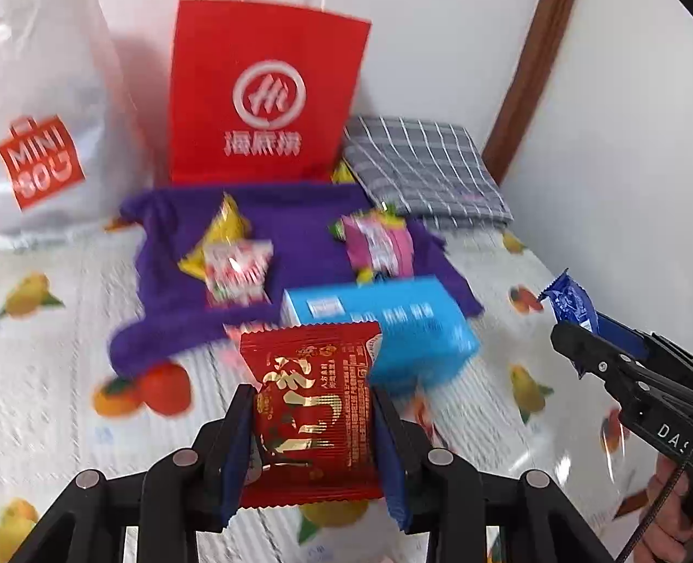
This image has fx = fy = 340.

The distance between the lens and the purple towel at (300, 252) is 38.3 centimetres.
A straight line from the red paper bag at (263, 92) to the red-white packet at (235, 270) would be 21.6 centimetres long.
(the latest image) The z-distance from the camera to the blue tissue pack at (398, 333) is 25.5 centimetres.
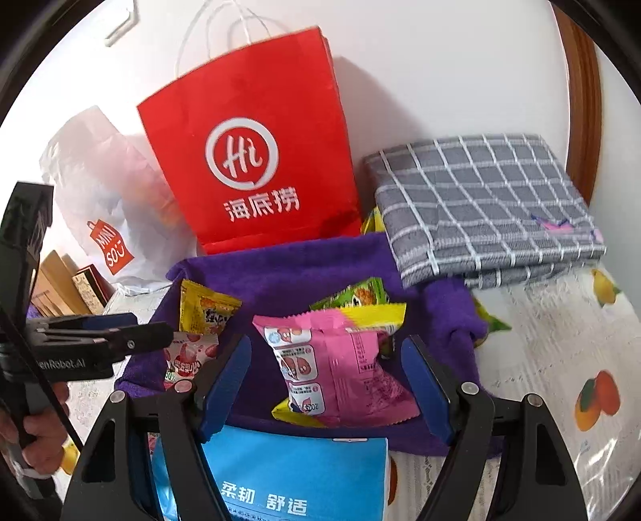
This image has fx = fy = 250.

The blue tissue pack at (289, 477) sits 9.4 centimetres from the camera.
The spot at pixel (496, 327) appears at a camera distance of 18.9 centimetres.
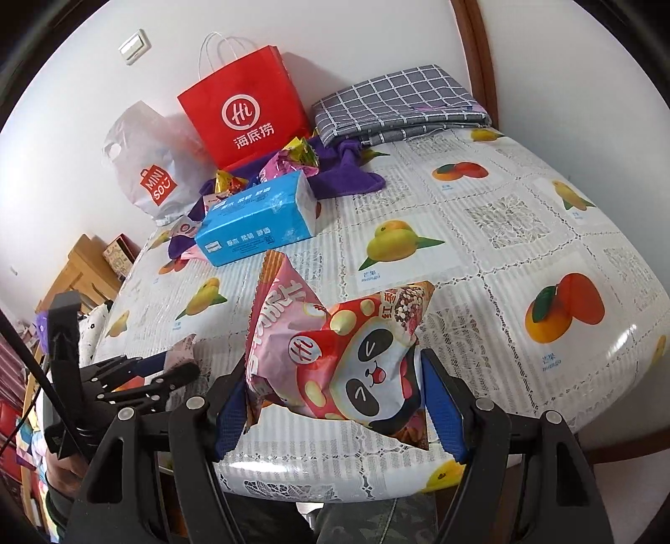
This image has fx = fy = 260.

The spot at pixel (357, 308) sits 9.5 centimetres from the camera.
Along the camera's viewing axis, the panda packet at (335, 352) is 8.8 centimetres out.
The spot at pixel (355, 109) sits 46.0 centimetres from the camera.
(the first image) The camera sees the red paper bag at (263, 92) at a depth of 33.8 centimetres.
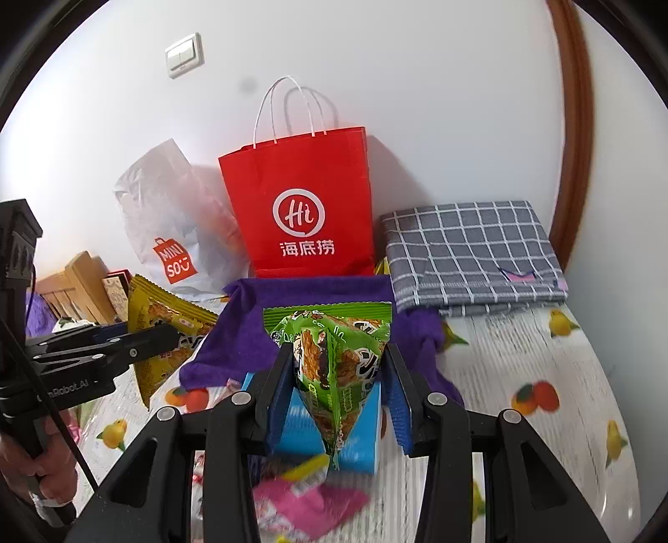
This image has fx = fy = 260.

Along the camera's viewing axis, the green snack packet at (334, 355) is 9.1 centimetres out.
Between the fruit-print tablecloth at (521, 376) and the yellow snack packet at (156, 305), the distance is 41.7 centimetres.
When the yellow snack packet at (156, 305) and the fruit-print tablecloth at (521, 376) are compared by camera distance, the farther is the fruit-print tablecloth.
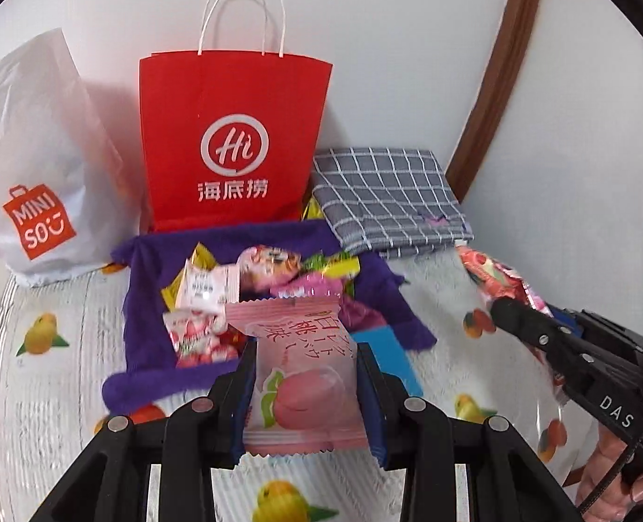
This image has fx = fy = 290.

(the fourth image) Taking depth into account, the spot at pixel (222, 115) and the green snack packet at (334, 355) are 51.8 centimetres apart.
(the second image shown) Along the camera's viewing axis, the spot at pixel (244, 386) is 20.1 centimetres out.
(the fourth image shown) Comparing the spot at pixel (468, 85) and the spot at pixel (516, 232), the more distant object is the spot at pixel (516, 232).
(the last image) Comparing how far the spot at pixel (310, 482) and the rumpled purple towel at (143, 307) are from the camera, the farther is the rumpled purple towel at (143, 307).
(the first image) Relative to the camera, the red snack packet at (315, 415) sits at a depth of 10.1 centimetres.
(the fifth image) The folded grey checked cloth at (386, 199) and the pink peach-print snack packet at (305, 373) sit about 45.5 centimetres from each other.
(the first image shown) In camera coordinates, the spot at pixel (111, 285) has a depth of 27.7 centimetres.
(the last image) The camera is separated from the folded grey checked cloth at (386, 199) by 50.7 centimetres.
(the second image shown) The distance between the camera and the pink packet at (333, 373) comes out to 13.3 centimetres.
